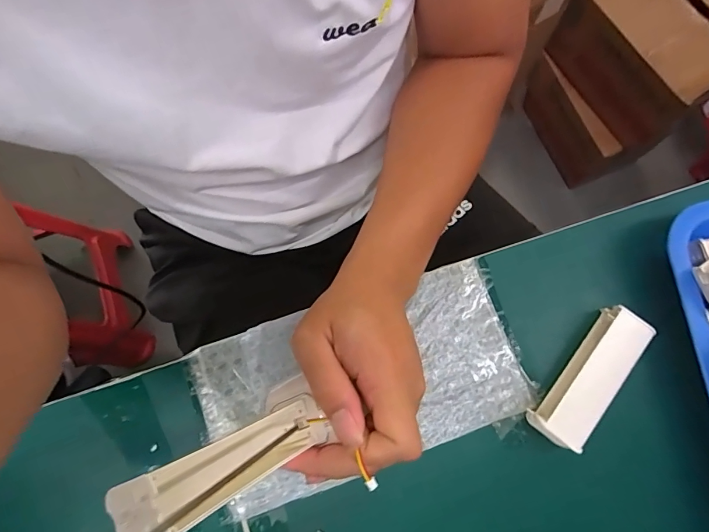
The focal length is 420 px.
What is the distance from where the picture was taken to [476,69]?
32.2 cm

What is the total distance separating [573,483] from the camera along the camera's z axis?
0.960 feet

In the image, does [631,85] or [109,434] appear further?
[631,85]

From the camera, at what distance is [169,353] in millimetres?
1056

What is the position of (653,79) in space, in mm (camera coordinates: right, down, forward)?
(588, -362, 820)

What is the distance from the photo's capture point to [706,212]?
0.295 m

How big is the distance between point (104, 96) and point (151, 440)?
222 mm

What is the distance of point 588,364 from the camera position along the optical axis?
28.1 centimetres

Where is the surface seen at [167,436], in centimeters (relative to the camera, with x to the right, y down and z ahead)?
(-13.3, 12.3, 29.8)

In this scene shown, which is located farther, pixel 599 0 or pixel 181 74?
pixel 599 0

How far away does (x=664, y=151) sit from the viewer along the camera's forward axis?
115.3cm

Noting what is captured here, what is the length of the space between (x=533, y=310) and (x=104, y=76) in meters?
0.320

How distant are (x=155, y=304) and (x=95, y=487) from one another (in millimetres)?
213

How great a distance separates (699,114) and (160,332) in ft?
4.857

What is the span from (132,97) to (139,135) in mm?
25

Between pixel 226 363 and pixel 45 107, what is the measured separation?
0.183 meters

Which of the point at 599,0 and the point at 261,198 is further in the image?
the point at 599,0

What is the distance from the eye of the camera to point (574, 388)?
0.907 feet

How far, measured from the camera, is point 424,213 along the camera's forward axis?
0.292m

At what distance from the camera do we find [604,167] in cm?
98.1

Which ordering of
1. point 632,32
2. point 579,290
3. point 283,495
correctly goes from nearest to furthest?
point 283,495, point 579,290, point 632,32

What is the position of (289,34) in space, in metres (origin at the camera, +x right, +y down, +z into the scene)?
(-0.034, -0.122, 0.234)

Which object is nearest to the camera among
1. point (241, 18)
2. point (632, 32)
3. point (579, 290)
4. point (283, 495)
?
point (241, 18)
